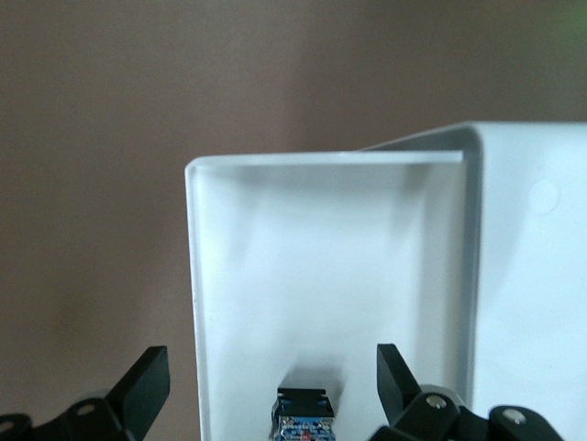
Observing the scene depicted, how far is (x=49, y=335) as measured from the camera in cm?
41.8

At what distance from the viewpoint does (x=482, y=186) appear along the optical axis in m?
0.143

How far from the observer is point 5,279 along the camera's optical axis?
0.403 m

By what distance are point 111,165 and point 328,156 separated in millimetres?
302

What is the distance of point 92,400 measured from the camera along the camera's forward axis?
10.8 centimetres

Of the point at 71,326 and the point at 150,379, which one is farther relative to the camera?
the point at 71,326

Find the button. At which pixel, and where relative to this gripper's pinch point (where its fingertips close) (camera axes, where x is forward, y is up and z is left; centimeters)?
(303, 415), offset (4.1, -5.3, -1.5)

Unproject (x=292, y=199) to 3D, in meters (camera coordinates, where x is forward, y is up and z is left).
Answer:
(0.211, 0.013, 0.002)

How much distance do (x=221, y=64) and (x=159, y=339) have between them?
1.093 feet

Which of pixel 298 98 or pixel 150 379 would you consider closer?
pixel 150 379

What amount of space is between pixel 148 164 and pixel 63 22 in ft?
0.549

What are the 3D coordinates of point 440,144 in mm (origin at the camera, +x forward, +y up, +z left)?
(172, 38, -71)

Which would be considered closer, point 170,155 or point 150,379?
point 150,379

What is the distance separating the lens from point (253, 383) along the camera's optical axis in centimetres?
22.7

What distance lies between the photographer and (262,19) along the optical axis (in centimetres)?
39.4

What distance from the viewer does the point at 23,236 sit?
398 mm

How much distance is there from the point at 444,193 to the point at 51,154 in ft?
1.326

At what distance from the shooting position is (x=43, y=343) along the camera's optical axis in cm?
41.9
